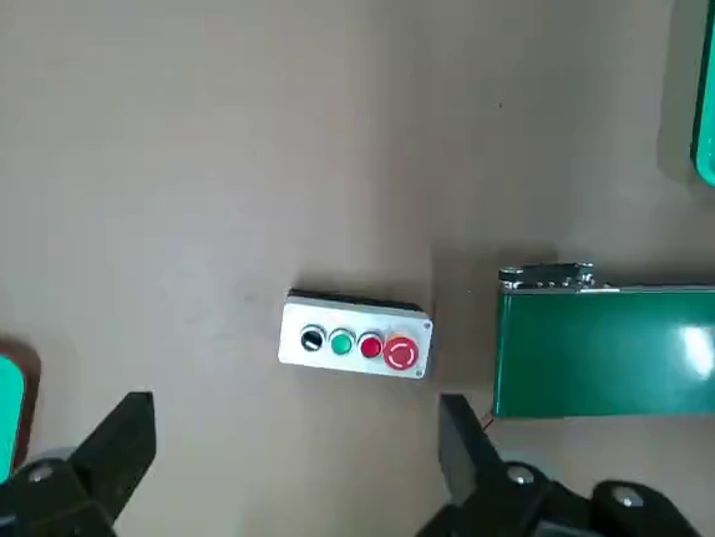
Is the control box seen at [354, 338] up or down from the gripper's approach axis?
down
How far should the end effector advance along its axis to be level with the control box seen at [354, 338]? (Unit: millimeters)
378
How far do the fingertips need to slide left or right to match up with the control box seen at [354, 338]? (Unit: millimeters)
right 34
